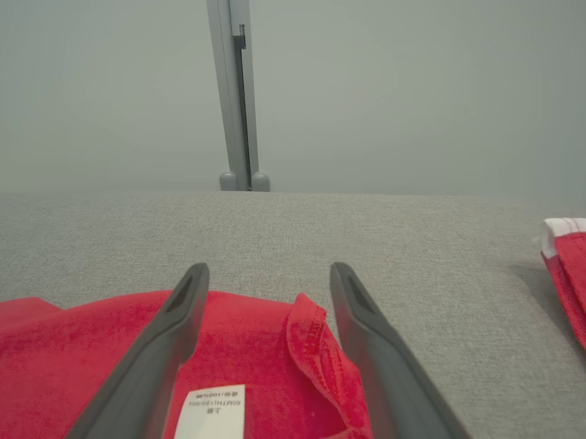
Can you tell how far the point at column 133, row 132 is from the camera? Use mm. Answer: 598 mm
Taking depth into account, what's the distance between the point at column 16, row 179 and the point at column 118, row 100? Use mm. Answer: 371 mm
Roughly how far is the point at column 209, row 200 from the point at column 133, row 132 in the actual scene? Use mm. Answer: 397 mm
